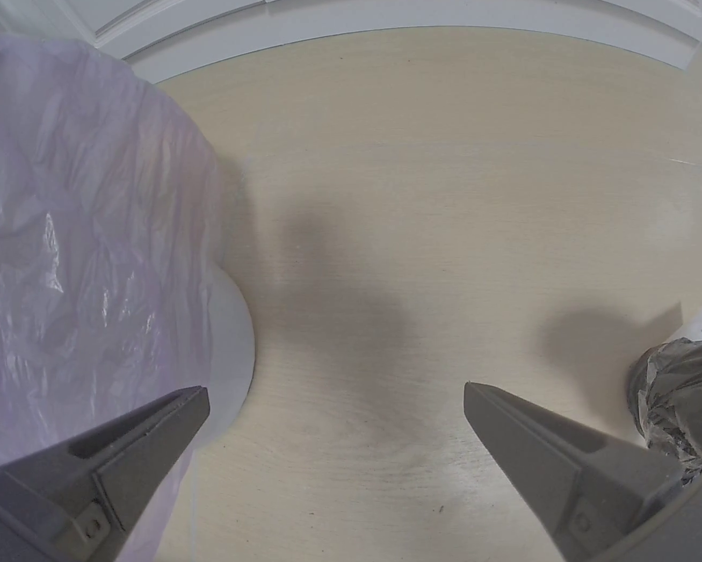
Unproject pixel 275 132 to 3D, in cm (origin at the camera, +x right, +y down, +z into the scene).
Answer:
(-8.9, -17.7, 29.7)

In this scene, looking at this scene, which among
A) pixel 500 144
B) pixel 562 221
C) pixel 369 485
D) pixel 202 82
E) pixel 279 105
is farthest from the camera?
pixel 202 82

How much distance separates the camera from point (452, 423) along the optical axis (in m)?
0.191

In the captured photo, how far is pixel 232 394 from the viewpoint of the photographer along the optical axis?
19.8cm

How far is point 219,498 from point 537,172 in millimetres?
416

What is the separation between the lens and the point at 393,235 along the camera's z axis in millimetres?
238

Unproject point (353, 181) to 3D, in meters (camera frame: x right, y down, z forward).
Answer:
(0.003, -0.096, 0.260)

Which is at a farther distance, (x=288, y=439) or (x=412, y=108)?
(x=412, y=108)

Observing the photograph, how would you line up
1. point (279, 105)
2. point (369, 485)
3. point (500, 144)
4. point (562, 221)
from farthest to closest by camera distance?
1. point (279, 105)
2. point (500, 144)
3. point (562, 221)
4. point (369, 485)

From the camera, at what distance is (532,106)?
25.5 cm

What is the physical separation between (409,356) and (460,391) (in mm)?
47

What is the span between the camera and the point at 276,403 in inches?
8.39

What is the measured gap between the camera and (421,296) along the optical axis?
0.723 feet

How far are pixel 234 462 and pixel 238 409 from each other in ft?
0.158

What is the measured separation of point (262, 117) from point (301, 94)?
0.195ft

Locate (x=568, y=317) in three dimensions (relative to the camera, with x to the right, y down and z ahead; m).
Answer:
(0.176, 0.033, 0.195)

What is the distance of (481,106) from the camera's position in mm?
265

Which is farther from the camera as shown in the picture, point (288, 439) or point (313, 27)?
point (313, 27)

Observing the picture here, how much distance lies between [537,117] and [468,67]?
0.114 meters

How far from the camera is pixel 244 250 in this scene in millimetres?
257

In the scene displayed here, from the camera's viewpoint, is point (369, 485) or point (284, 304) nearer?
point (369, 485)

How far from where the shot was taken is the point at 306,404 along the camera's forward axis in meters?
0.210

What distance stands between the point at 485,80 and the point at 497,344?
307mm
